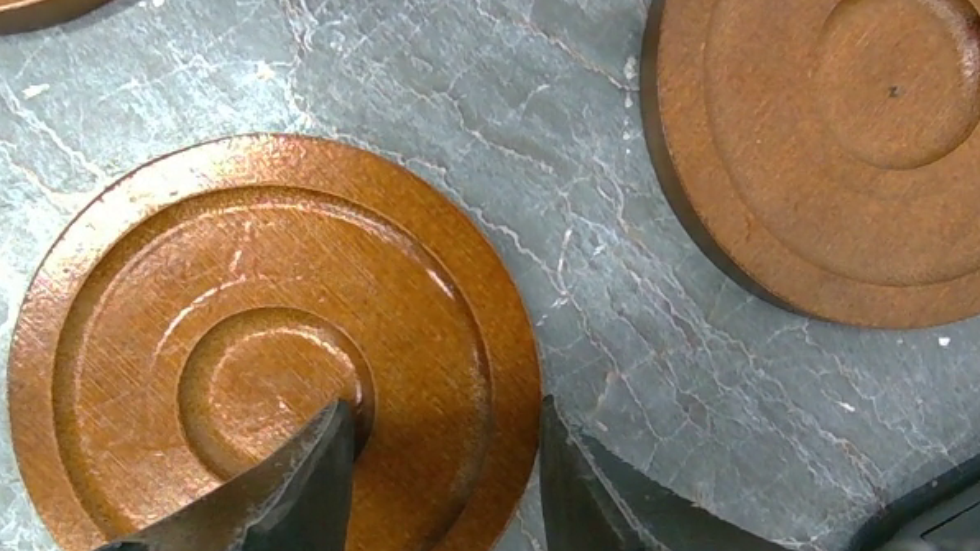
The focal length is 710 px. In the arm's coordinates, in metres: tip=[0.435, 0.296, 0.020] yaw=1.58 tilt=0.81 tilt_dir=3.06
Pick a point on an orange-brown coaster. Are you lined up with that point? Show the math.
Orange-brown coaster: pixel (270, 282)
Going straight down, the gripper lands at: (444, 414)
Error right in the image ≈ -0.037 m
Error up in the image ≈ 0.028 m
Image right, in the arm's axes = (cos(yaw), sin(yaw)) = (cos(1.58), sin(1.58)) = (-0.009, 1.000)
Image up, in the arm's axes = (-sin(yaw), cos(yaw)) = (-1.000, -0.009)
Move = error right × image right + error up × image up = -0.037 × (-0.009, 1.000) + 0.028 × (-1.000, -0.009) = (-0.028, -0.037) m
New position = tip + move = (0.435, 0.296) + (-0.028, -0.037) = (0.407, 0.259) m
Distance to move = √((-0.028)² + (-0.037)²) = 0.046 m
Lined up (within 0.02 m)? 0.046 ≥ 0.02, so no
